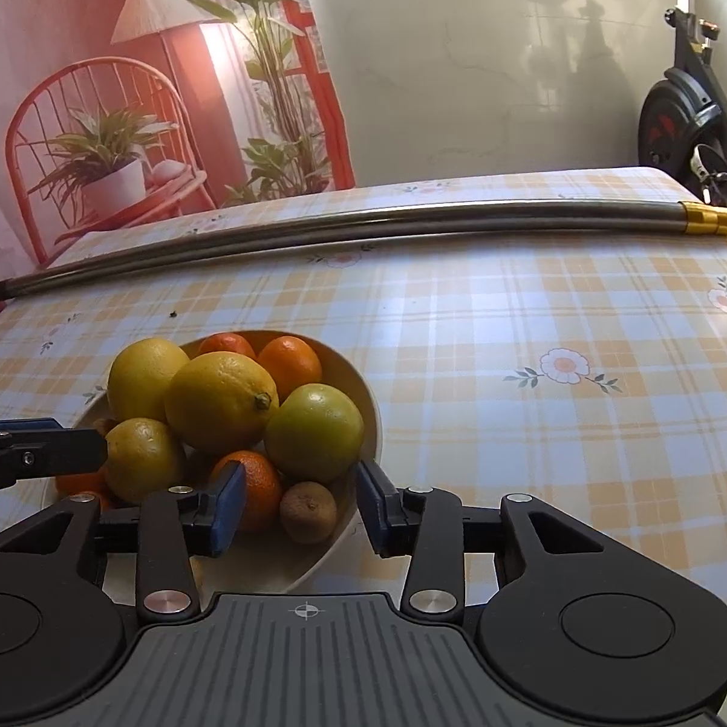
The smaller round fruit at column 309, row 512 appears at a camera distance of 0.19 metres.
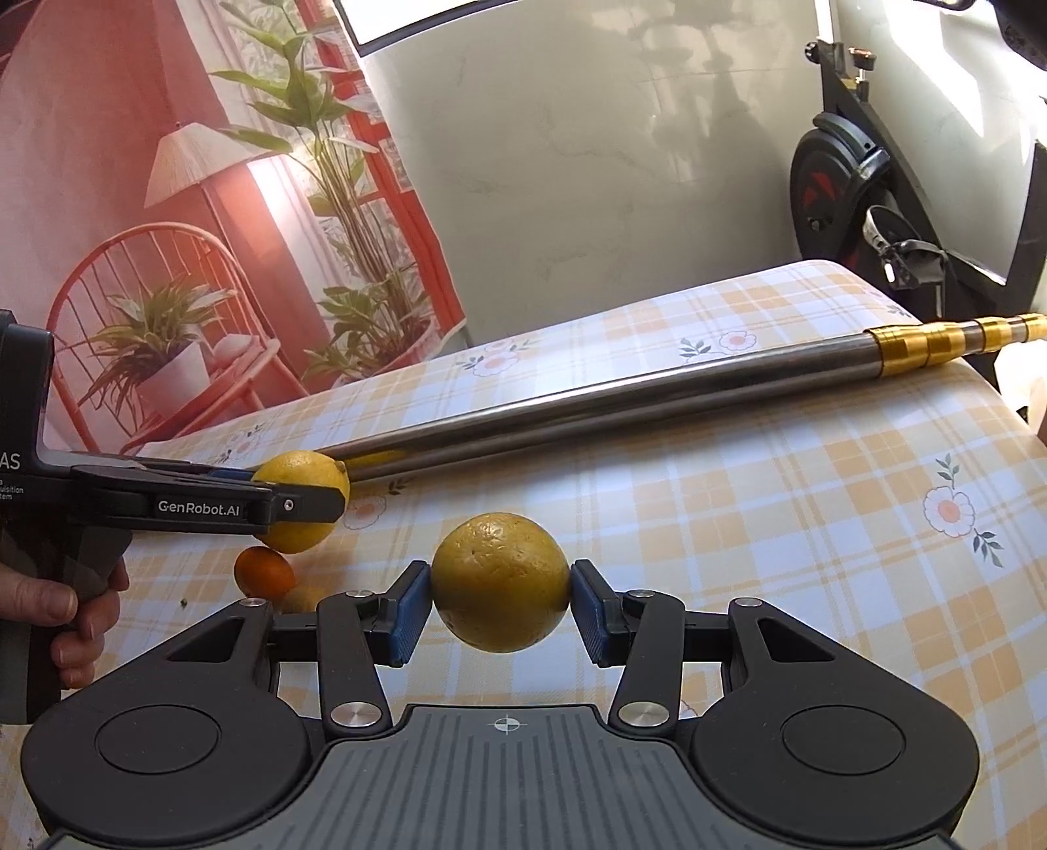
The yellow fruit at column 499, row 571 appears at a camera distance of 0.12 metres.
